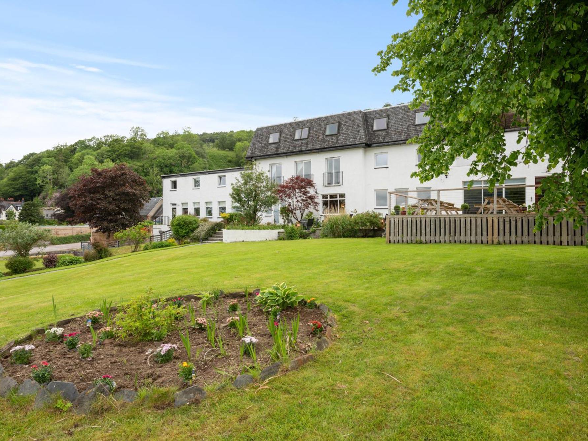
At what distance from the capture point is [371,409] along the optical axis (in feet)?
8.79

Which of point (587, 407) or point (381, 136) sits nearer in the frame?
point (587, 407)

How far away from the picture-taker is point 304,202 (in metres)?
26.1

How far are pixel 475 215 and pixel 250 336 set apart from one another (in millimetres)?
11509

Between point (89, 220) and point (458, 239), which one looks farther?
point (89, 220)

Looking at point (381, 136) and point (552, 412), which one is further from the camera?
point (381, 136)

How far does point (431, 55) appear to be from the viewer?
194 inches

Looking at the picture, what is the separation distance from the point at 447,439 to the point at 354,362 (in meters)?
1.23

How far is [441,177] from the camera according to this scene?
2311 centimetres

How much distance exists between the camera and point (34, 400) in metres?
3.02

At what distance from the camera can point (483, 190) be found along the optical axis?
70.9 ft

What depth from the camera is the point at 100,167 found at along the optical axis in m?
67.7

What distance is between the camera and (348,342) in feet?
13.0

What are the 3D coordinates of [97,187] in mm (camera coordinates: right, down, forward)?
(-15853, -2683, 29332)

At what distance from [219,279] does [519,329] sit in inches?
230

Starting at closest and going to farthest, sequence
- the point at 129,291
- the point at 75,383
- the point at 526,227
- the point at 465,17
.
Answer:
1. the point at 75,383
2. the point at 465,17
3. the point at 129,291
4. the point at 526,227

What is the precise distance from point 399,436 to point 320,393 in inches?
29.8

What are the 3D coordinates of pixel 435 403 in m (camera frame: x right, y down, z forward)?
(1.09, 1.40, 2.71)

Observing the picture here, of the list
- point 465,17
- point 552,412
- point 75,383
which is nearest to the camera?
point 552,412

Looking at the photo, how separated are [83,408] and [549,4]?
6.50 m

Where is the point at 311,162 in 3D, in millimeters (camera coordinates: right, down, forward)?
(1387, -4630, 28285)

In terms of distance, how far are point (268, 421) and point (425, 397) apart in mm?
1250

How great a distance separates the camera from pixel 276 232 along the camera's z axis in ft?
70.0
